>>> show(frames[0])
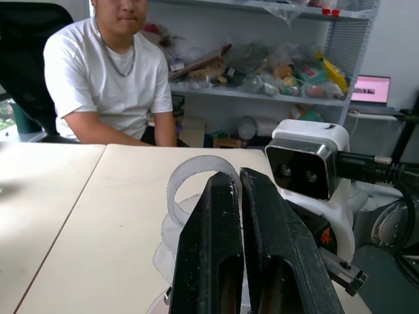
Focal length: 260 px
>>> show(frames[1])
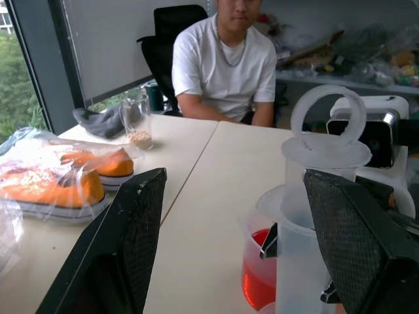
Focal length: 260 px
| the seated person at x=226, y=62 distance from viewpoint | 39.6 inches. |
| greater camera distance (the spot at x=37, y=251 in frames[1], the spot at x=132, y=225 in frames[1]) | The spot at x=37, y=251 in frames[1]. |
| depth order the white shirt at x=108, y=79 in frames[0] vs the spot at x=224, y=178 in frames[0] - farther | The white shirt at x=108, y=79 in frames[0]. |
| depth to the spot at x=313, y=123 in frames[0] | 6.6 inches. |
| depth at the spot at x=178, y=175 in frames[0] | 3.9 inches. |
